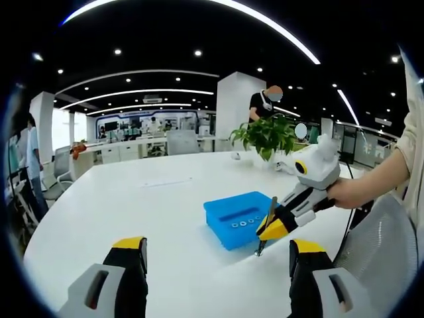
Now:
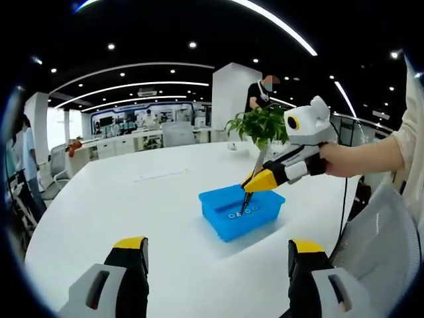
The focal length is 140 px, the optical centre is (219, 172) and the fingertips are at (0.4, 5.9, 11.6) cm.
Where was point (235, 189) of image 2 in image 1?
[239, 198]
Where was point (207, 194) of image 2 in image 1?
[211, 203]
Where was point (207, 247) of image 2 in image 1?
[210, 255]
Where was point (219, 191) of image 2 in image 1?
[224, 201]
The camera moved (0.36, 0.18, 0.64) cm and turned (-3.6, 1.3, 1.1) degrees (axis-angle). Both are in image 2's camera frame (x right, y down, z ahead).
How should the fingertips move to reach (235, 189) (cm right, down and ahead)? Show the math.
Same point in image 1: (239, 198)
Lens distortion: small
Corrected for the turn = (239, 198) rotated by (3.6, -1.3, -1.1) degrees = (236, 189)
Disparity in x = 236 - 235 = 1 px, too small to triangulate
Depth by eye ≈ 35.6 cm
Right of the camera = (x - centre x) × depth / focal length = (235 - 219) × 35.6 / 140 = 4.1 cm
Down from the camera = (y - centre y) × depth / focal length = (189 - 172) × 35.6 / 140 = 4.3 cm
From the fingertips = (right, down, depth) - fingertips = (4.1, 4.3, 35.6) - (0.4, 5.9, 11.6) = (3.7, -1.6, 24.0) cm
Would the fingertips close on that exact spot? no
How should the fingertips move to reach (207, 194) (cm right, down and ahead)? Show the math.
Same point in image 1: (211, 203)
Lens distortion: small
Corrected for the turn = (211, 203) rotated by (3.6, -1.3, -1.1) degrees = (208, 194)
Disparity in x = 208 - 207 = 1 px, too small to triangulate
Depth by eye ≈ 31.7 cm
Right of the camera ≈ -2.9 cm
Down from the camera ≈ 5.0 cm
From the fingertips = (right, down, depth) - fingertips = (-2.9, 5.0, 31.7) - (0.4, 5.9, 11.6) = (-3.3, -0.9, 20.1) cm
Would the fingertips close on that exact spot? no
